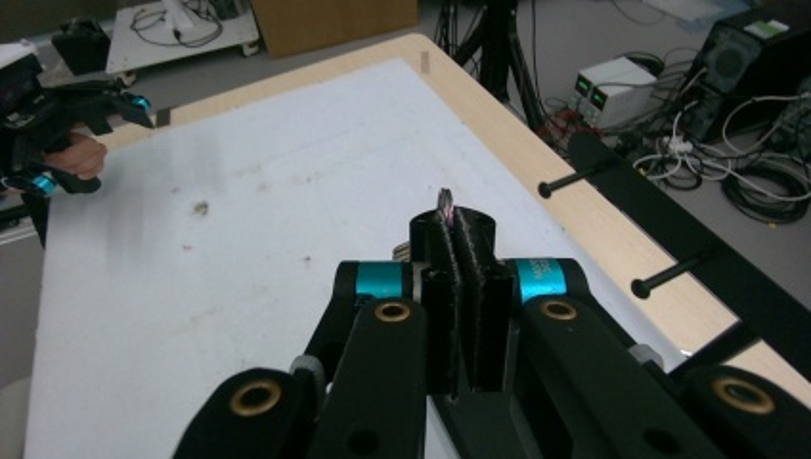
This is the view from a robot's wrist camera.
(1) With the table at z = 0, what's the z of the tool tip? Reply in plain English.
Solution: The tips are 25.3 centimeters up.
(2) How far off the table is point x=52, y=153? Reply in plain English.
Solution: It's 9.5 centimeters up.
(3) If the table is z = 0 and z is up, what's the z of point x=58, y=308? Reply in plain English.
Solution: It's 0.0 centimeters up.
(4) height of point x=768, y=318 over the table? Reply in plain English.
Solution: Its height is 18.0 centimeters.
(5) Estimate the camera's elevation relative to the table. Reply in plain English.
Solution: The camera is at 34.6 centimeters.
